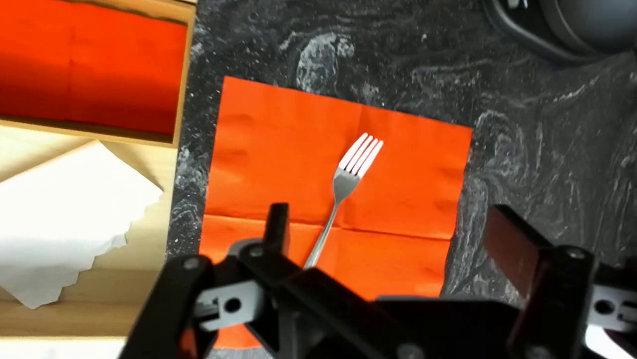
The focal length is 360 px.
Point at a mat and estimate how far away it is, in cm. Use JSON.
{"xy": [273, 150], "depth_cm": 32.9}
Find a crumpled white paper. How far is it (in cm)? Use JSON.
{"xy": [65, 215], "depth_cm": 42.0}
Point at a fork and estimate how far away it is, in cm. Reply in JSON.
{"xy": [345, 186], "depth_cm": 34.8}
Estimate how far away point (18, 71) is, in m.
0.39
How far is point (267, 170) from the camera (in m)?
0.33
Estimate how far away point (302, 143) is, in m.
0.34
